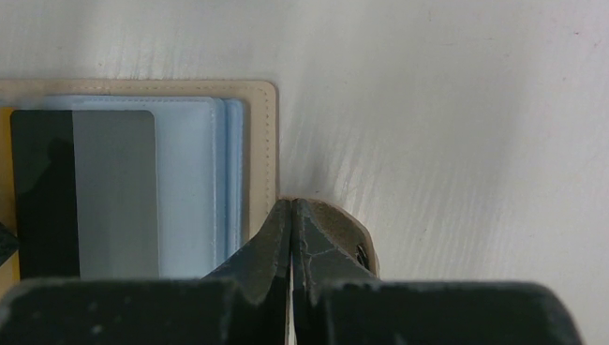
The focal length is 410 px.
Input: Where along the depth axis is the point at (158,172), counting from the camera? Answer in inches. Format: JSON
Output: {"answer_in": 5.8}
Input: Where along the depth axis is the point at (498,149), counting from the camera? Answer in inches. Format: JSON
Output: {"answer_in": 6.3}
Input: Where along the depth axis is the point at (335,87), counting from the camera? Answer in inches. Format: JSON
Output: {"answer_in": 5.9}
